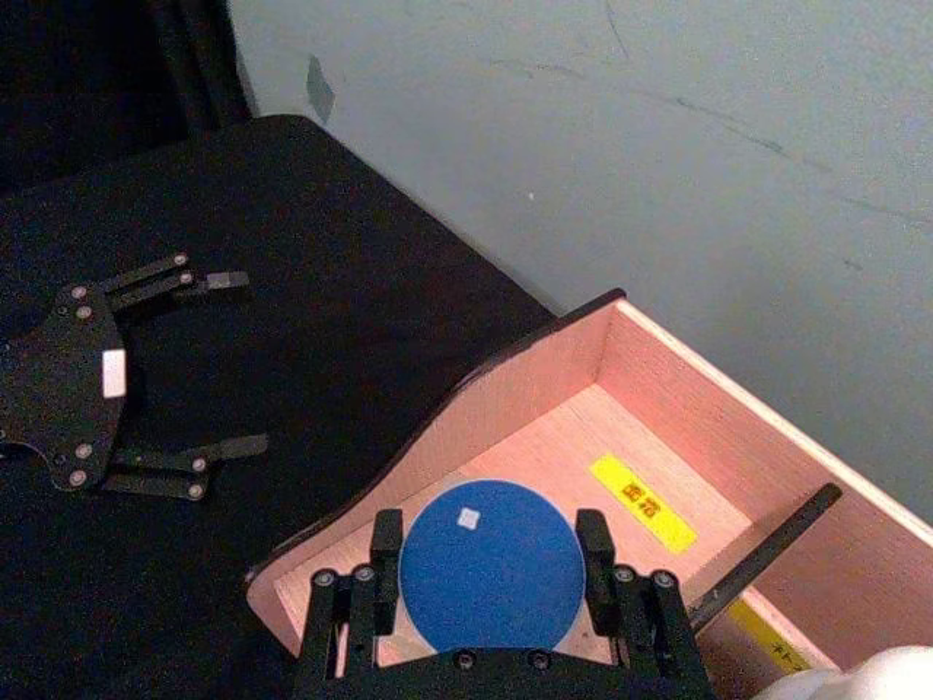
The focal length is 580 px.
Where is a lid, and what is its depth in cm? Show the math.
Location: (492, 560)
Endpoints: (401, 568), (582, 560)
Span in the image = sqrt((582 - 401)^2 + (568 - 560)^2) = 181 px
Actual span: about 4.8 cm
Depth = focal length * actual span / span in the image = 580 * 4.8 / 181 = 15.4 cm
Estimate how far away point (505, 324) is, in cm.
43.8
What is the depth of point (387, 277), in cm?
47.5
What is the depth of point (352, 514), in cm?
22.6
